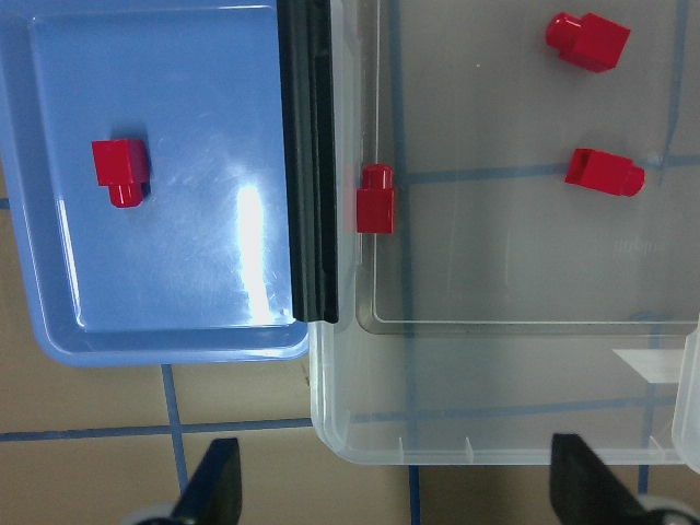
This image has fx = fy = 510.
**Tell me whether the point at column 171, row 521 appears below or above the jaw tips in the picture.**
below

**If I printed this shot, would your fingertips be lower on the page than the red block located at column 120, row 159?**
yes

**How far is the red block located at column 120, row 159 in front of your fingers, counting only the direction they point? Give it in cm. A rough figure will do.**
28

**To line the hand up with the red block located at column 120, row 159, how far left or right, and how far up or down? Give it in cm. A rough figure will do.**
left by 21, up by 12

